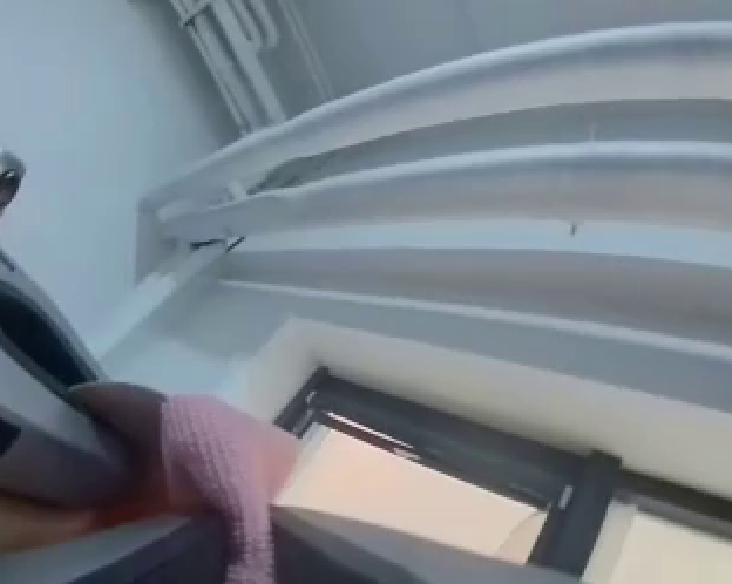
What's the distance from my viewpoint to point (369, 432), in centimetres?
104.0
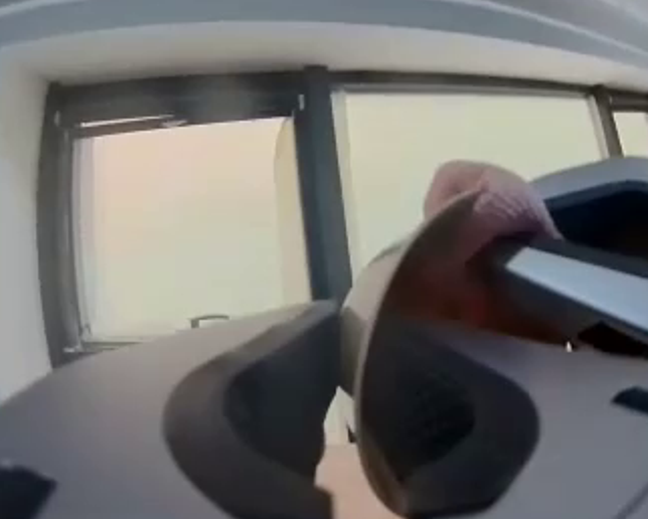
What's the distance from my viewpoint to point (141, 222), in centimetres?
89.3
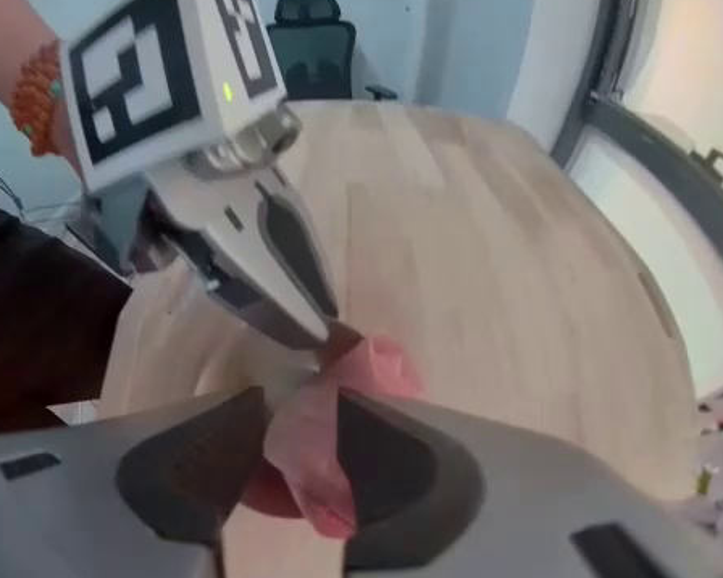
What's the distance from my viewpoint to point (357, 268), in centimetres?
25.0
